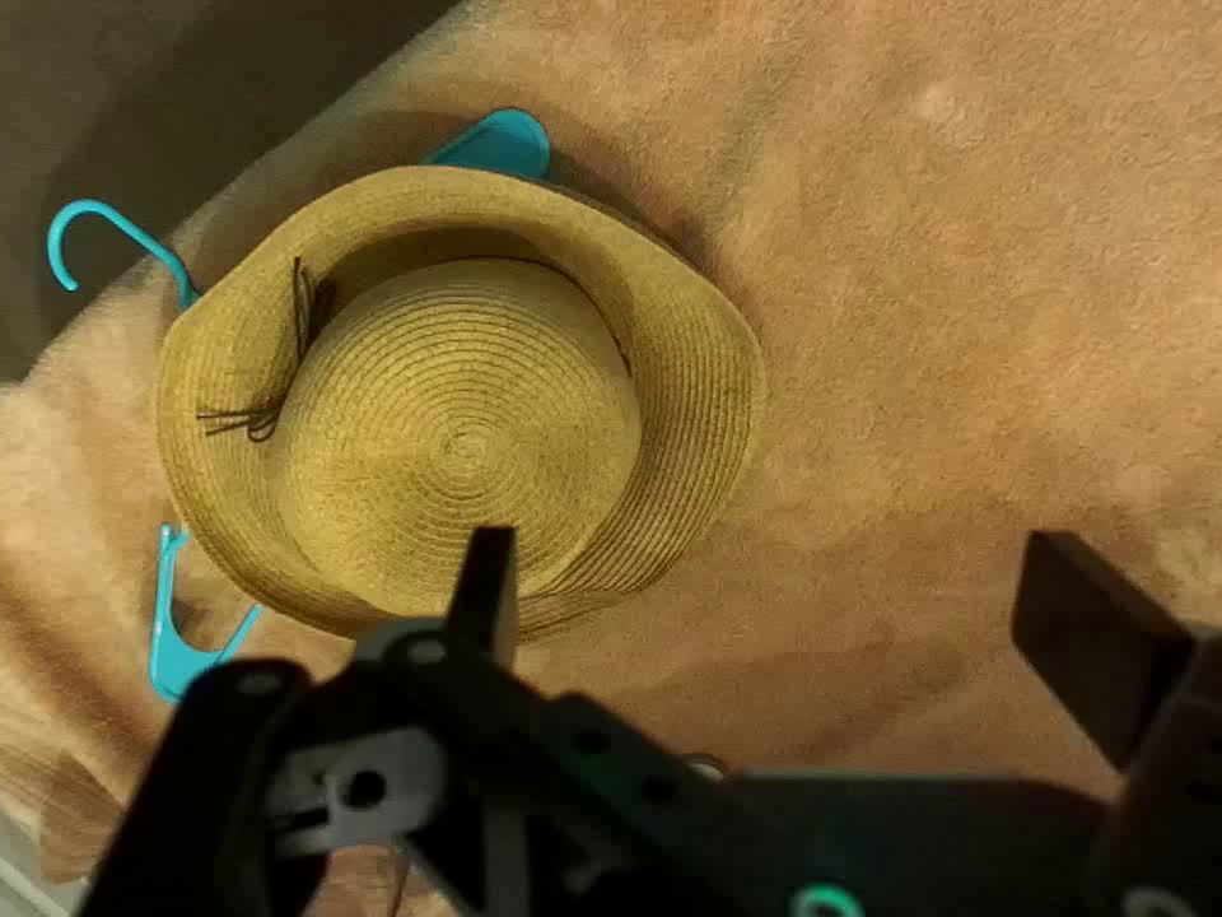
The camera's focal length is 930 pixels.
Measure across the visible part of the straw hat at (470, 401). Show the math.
True size ~ 32.7 cm
Endpoints: (155, 397), (759, 406)
Size in pixels = sqrt((759 - 155)**2 + (406 - 397)**2) = 604 px
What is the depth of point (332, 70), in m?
1.268
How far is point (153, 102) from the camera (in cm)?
132.2
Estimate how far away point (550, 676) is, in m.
0.617
